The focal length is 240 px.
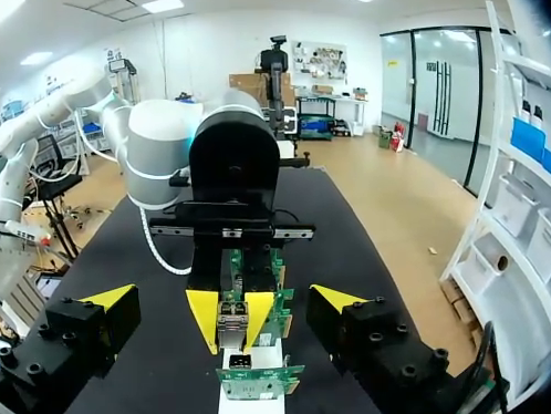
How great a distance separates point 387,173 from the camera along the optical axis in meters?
2.714

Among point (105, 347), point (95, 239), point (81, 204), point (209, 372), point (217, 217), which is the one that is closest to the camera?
point (105, 347)

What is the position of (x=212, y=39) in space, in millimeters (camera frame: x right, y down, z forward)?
(-933, -2919, 3182)

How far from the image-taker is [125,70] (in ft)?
9.905

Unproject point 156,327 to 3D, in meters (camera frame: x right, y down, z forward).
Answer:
(-0.177, 0.191, 0.295)

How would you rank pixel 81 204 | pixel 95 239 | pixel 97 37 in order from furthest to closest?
pixel 97 37 → pixel 81 204 → pixel 95 239

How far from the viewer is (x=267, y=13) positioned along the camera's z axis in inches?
120.89

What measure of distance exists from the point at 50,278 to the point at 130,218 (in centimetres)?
80.5

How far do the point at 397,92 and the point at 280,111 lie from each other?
2816 mm

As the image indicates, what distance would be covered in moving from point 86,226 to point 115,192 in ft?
2.326

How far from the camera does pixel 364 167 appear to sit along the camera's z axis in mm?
2829

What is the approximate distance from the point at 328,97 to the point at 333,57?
853 millimetres

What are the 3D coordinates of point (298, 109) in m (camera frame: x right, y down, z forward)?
(0.453, -1.731, 3.913)

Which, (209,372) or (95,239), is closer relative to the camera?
(209,372)

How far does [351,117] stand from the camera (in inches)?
166.04

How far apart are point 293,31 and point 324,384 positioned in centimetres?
452.5

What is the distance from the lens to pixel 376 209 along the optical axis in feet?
6.582

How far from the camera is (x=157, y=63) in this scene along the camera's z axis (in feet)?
10.560

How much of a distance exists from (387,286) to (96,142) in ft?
17.243

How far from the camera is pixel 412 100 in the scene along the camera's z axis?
339.2 cm

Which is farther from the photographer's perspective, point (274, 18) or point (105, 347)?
point (274, 18)

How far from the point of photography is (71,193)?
228.6 cm

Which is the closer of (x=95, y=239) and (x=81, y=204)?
(x=95, y=239)
